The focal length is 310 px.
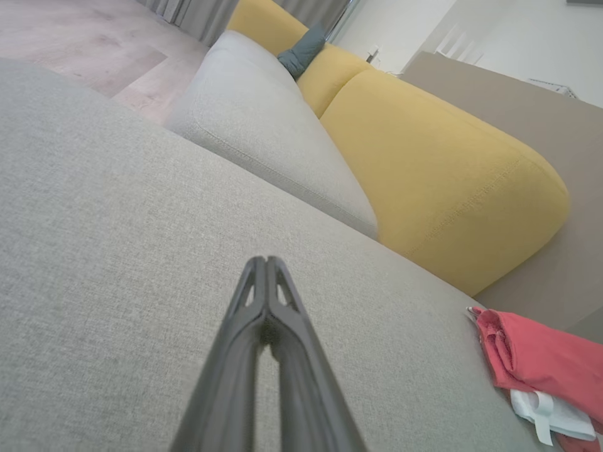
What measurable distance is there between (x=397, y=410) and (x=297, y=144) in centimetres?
62.4

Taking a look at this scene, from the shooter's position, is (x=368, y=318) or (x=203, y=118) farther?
(x=203, y=118)

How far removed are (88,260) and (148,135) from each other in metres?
0.222

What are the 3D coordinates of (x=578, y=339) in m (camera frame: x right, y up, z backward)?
(0.408, -0.168, -0.476)

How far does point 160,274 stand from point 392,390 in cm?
22.1

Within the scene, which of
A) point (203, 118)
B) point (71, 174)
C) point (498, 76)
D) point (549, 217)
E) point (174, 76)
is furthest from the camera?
point (174, 76)

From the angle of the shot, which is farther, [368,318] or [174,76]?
[174,76]

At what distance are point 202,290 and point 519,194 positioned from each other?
743 millimetres

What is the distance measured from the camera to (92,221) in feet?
0.668

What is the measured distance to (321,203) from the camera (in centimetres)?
70.4

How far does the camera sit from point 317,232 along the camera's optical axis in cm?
42.0

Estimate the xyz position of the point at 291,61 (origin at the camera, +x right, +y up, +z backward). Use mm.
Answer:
(-80, 1200, -2282)

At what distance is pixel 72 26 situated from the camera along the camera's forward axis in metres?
1.435

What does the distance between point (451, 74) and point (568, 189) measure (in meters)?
0.854

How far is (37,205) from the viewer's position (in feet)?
0.608

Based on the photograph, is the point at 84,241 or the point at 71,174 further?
the point at 71,174

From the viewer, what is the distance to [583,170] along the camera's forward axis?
33.07 inches

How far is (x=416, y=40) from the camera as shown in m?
1.856

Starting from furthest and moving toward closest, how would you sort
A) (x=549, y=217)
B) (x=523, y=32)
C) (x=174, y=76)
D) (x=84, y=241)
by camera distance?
(x=174, y=76) > (x=523, y=32) > (x=549, y=217) > (x=84, y=241)

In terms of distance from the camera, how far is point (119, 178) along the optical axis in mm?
255

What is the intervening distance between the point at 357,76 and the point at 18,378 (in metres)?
1.670

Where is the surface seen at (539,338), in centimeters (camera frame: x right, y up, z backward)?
(33.9, -16.1, -46.2)

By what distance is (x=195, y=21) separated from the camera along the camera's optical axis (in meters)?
3.117
